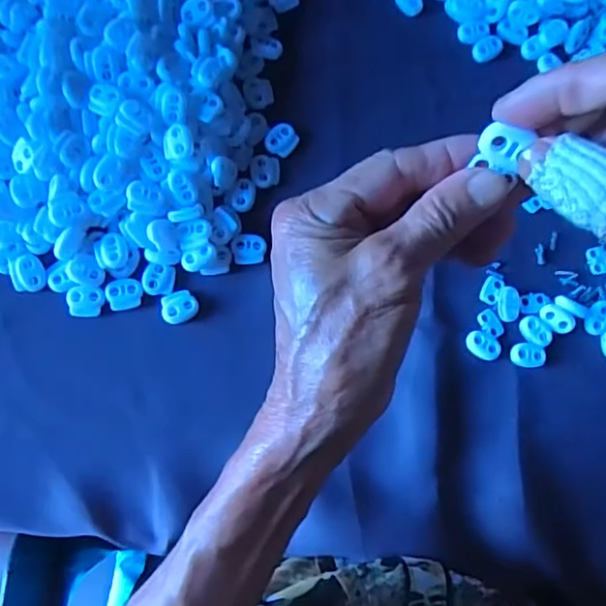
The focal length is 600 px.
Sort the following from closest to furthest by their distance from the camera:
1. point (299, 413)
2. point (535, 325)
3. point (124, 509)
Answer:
point (299, 413), point (124, 509), point (535, 325)

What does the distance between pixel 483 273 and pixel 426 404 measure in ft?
0.315

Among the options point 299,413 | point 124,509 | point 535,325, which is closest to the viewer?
point 299,413

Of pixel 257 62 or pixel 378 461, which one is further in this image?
pixel 257 62

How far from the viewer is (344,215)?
8.34 inches

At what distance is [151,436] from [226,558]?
5.53 inches

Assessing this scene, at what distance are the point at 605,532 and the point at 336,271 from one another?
280 mm

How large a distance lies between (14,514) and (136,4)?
311mm

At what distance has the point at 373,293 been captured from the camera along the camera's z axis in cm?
20.1

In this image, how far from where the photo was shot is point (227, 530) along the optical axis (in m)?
0.224

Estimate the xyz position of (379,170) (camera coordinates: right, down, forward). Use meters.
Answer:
(0.027, -0.047, 0.217)

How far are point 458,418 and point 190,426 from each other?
0.539 feet

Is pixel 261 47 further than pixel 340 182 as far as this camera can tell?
Yes

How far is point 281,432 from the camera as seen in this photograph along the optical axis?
21.3 centimetres

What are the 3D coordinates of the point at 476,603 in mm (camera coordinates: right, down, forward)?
(91, 158, 306)

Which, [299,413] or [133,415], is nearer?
[299,413]

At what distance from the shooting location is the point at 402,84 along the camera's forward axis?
42.3 centimetres

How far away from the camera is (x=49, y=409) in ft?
1.137

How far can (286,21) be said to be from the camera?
0.424 m

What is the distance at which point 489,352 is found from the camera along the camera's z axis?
14.86 inches

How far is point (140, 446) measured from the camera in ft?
1.143

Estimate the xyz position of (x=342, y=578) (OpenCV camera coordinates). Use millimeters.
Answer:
(22, 151, 319)

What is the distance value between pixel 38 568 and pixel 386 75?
0.392 m
